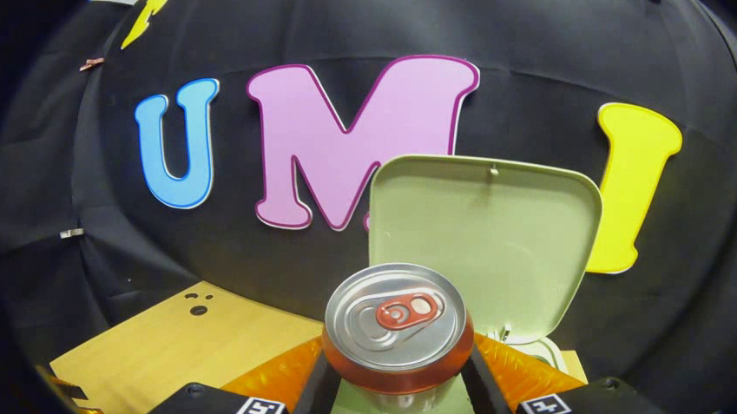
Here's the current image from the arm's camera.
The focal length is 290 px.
[request] Give me the depth of the red pop can at (398, 345).
[A] 57 millimetres
[B] 92 millimetres
[reply] B
[request] Along the viewing direction, how far away is pixel (178, 312)?
[A] 286 millimetres
[B] 609 millimetres
[C] 134 millimetres
[reply] B
[request] Can you see whether pixel (188, 150) or pixel (562, 333) is farther from the camera?
[A] pixel (188, 150)
[B] pixel (562, 333)
[reply] A
[request] Looking at this photo, what's the depth of pixel (575, 390)?
[A] 51 millimetres
[B] 33 millimetres
[C] 79 millimetres
[D] 21 millimetres
[reply] A
[request] What's the 3D distance the red pop can at (398, 345) to pixel (398, 93)?
[A] 517 millimetres
[B] 330 millimetres
[reply] B
